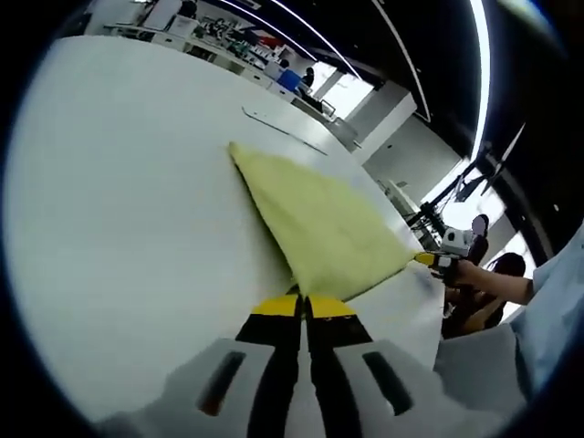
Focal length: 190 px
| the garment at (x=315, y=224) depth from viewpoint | 21 cm. |
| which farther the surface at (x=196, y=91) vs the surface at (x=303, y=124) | The surface at (x=303, y=124). |
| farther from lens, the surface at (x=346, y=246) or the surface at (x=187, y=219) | The surface at (x=346, y=246). |
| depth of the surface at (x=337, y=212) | 28 cm. |
